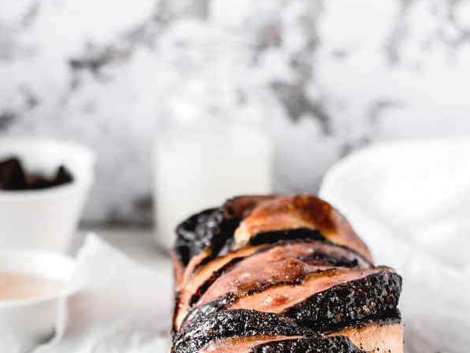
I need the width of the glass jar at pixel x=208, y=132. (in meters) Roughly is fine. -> 0.09 m
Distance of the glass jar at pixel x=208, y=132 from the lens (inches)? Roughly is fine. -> 44 in
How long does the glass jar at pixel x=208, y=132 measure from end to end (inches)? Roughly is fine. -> 7 in
